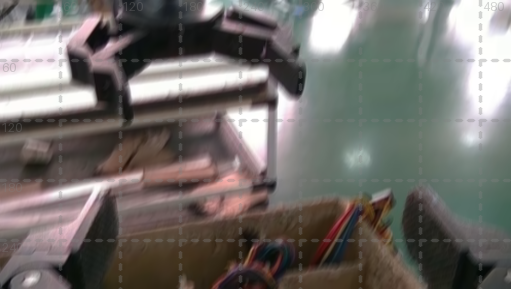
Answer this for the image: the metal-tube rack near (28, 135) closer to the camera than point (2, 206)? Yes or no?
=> yes
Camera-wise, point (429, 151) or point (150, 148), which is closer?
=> Point (150, 148), I think.
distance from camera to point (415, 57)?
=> About 3.69 m.
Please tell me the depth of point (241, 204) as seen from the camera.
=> The depth is 1.51 m.
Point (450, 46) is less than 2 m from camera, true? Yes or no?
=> no
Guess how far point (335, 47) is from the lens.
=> The depth is 3.94 m.
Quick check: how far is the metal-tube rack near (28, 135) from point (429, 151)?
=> Approximately 2.02 m.
